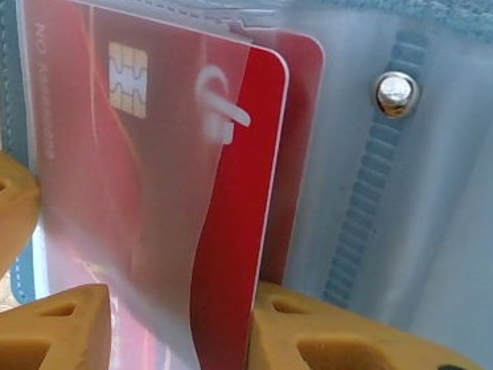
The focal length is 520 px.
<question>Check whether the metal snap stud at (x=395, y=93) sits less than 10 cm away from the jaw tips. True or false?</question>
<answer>True.</answer>
